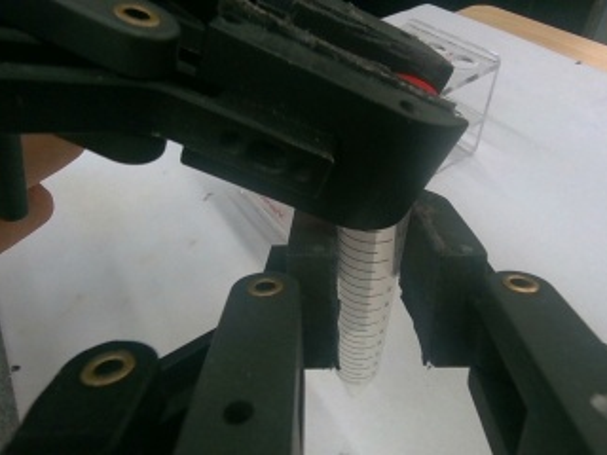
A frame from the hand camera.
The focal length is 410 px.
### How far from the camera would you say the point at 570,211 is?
0.246 meters

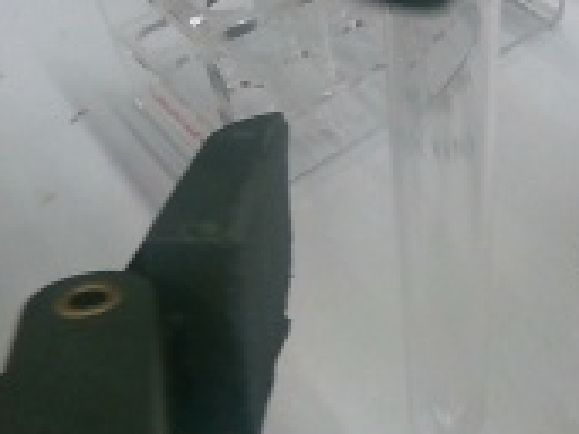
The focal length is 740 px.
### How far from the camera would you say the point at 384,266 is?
0.221 meters

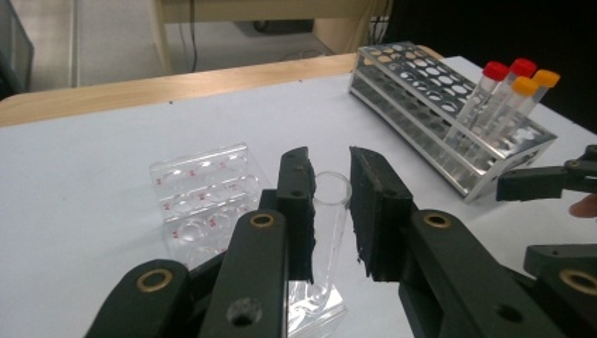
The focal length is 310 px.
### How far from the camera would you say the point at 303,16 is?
1.629 meters

